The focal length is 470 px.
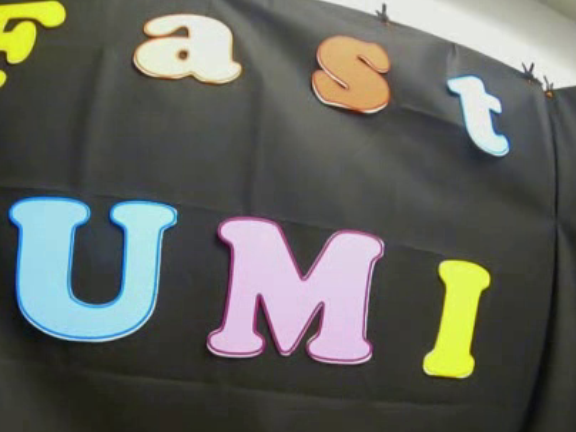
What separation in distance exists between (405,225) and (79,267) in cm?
71.7

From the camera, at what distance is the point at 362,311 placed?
98.2 cm

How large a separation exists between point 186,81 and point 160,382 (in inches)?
28.92

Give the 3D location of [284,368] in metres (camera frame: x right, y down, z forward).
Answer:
(-0.001, 0.354, 0.913)

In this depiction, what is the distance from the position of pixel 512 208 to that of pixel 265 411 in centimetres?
89.3

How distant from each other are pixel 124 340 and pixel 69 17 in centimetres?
88.2

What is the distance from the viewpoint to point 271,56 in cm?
104.7

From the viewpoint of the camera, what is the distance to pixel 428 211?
3.540ft

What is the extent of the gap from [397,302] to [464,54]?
0.88 m

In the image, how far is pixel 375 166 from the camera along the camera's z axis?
105.9cm

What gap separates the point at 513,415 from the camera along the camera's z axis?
1075 mm

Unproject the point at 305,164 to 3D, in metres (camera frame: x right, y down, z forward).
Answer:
(0.042, -0.129, 1.008)

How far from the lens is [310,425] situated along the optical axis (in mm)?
908

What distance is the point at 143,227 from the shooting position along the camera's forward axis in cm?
88.3

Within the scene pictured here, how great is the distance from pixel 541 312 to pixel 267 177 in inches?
34.07

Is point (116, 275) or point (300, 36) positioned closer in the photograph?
point (116, 275)

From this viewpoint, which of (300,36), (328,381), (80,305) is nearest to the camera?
(80,305)

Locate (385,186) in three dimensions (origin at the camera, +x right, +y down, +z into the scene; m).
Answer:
(0.226, -0.087, 1.056)

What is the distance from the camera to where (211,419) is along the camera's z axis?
0.85 metres

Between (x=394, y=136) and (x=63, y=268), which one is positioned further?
(x=394, y=136)

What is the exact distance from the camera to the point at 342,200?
3.337 ft

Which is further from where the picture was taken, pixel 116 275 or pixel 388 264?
pixel 388 264

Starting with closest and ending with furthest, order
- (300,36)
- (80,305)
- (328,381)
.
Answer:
(80,305)
(328,381)
(300,36)
